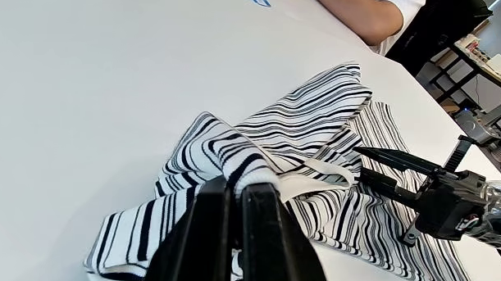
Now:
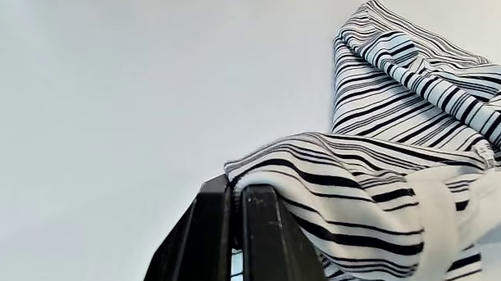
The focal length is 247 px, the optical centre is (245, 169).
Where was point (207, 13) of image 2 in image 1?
[216, 80]
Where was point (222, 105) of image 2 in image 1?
hidden
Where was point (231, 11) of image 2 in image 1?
[242, 87]
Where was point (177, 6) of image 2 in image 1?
[187, 56]
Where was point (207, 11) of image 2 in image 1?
[216, 77]
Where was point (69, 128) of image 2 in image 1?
out of view
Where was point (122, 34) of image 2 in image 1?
[103, 68]
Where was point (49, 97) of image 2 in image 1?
out of view
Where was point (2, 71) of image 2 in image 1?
out of view
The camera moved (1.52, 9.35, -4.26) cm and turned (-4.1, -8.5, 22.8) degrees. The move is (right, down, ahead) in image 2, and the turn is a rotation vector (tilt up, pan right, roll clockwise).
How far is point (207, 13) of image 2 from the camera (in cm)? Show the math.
Same point in image 1: (216, 80)
Lens distortion: small
Corrected for the turn = (216, 80) rotated by (4.1, 8.5, -22.8) degrees = (216, 73)
Shift in y = 73 - 13 = 60 px
Pixels from centre = 73 - 169 = -96 px
Depth = (focal length · move down - pixels from centre · move ahead) / shift = (247 · 9.35 - (-96) · (-4.26)) / 60 = (2309.45 - 408.96) / 60 = 1900.49 / 60 = 31.7 cm
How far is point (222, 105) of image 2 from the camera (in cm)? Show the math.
Same point in image 1: hidden, so can't triangulate
Estimated depth ≈ 21.8 cm
